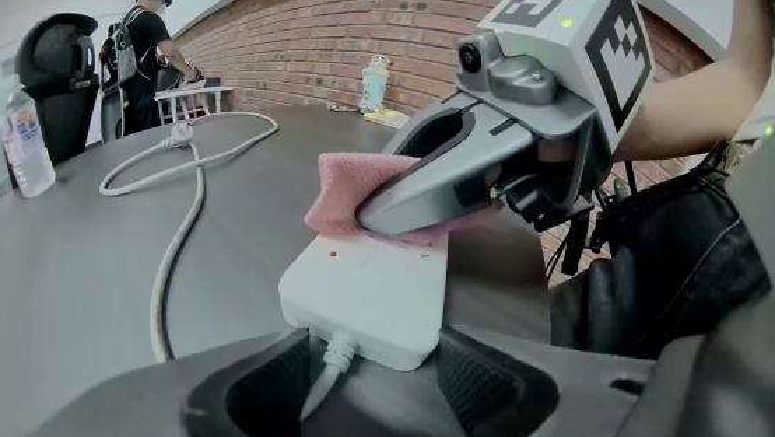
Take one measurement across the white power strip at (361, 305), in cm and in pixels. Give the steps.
Actual size: about 6.8 cm
Edge pixels: (360, 353), (364, 235)
Size in pixels = sqrt((364 - 360)^2 + (353 - 235)^2) = 118 px
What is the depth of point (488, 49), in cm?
8.8
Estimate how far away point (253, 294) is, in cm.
11.9
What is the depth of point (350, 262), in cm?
11.7
